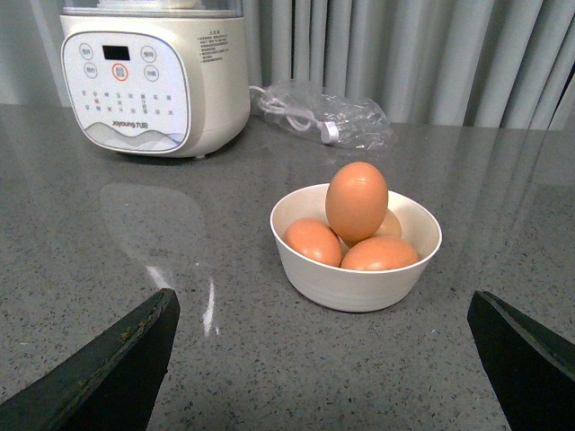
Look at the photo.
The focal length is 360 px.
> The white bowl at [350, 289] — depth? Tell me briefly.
Seen from the camera, the white bowl at [350, 289] lies at a depth of 21.6 cm.
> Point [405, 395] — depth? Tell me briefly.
Seen from the camera, point [405, 395] lies at a depth of 18.8 cm.
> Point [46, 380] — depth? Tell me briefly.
Seen from the camera, point [46, 380] lies at a depth of 6.6 cm.
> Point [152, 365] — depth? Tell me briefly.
Seen from the camera, point [152, 365] lies at a depth of 8.6 cm.
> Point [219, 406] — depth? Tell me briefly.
Seen from the camera, point [219, 406] lies at a depth of 18.2 cm.
